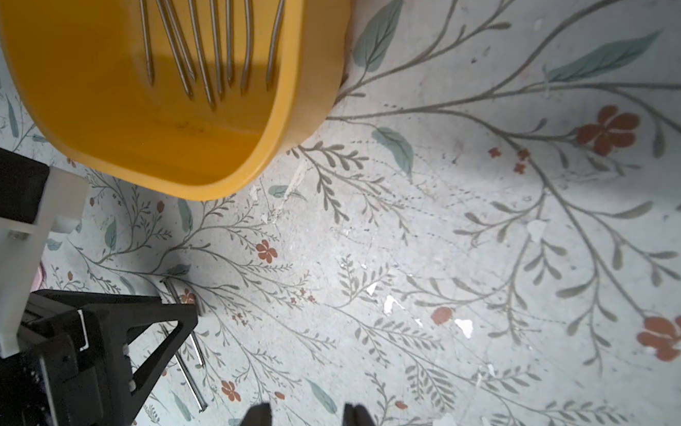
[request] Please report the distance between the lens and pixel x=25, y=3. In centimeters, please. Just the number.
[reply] 15.5
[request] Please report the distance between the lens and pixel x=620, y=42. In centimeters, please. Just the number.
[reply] 12.2
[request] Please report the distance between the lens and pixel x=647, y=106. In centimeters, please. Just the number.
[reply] 12.4
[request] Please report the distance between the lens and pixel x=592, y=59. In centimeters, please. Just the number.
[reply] 12.6
